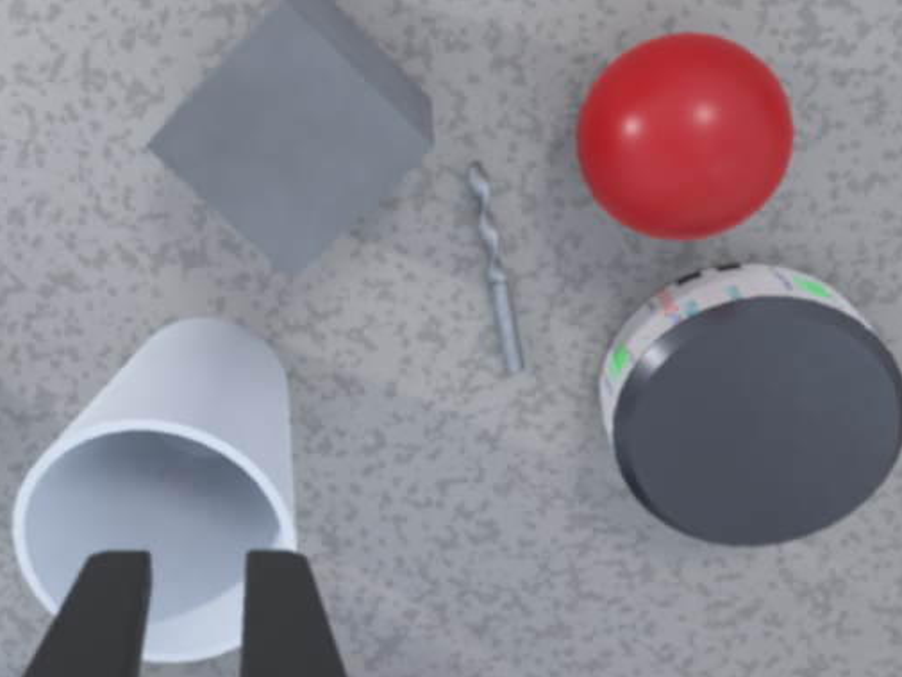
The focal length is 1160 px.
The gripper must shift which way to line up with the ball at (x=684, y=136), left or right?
Right.
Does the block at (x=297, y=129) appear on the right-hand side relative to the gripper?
Yes.
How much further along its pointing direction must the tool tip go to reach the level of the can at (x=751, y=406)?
~18.7 cm.
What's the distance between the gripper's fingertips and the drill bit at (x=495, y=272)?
~25.3 cm.
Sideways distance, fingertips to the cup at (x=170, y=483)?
3.1 cm to the left.
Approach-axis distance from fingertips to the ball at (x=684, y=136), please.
~17.9 cm.
